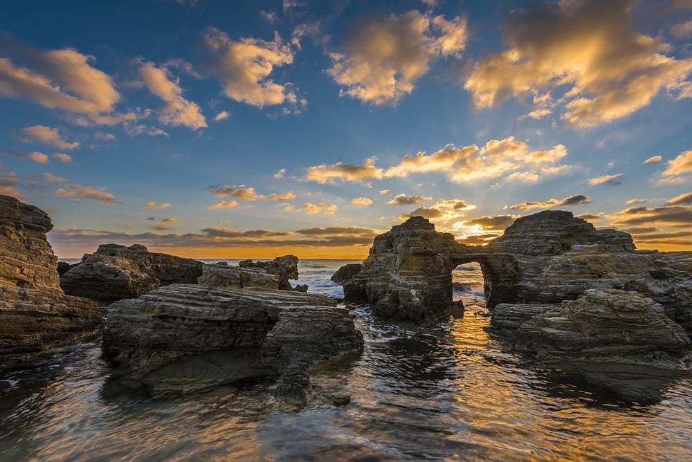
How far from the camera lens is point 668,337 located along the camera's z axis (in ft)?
49.7

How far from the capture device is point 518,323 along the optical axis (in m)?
20.8

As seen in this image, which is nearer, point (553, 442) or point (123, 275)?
point (553, 442)

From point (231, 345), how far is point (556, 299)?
85.7 ft

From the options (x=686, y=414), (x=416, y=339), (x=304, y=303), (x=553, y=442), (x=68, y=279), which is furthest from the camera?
(x=68, y=279)

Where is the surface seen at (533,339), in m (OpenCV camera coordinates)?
(12.21, 7.04, 17.56)

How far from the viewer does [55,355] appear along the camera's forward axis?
1581 cm

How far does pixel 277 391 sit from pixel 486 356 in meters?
13.1

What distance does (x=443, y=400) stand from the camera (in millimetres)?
11258

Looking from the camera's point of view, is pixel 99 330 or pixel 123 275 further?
pixel 123 275

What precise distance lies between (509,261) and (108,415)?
38650 mm

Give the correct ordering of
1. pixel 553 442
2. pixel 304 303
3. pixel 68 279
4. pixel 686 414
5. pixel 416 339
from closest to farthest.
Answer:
pixel 553 442, pixel 686 414, pixel 304 303, pixel 416 339, pixel 68 279

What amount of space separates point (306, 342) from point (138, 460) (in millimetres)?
8893

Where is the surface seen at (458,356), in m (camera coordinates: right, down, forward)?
(7.09, 7.92, 17.05)

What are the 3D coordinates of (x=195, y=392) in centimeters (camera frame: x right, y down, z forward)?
(-638, 684, 1145)

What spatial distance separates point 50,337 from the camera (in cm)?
1684

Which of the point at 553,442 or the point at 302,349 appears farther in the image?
the point at 302,349

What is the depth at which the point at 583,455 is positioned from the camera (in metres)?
7.61

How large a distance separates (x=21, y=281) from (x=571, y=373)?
1268 inches

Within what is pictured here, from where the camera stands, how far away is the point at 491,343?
19453 millimetres

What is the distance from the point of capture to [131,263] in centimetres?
3181

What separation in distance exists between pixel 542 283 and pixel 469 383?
60.7ft

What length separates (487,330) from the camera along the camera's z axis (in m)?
22.9
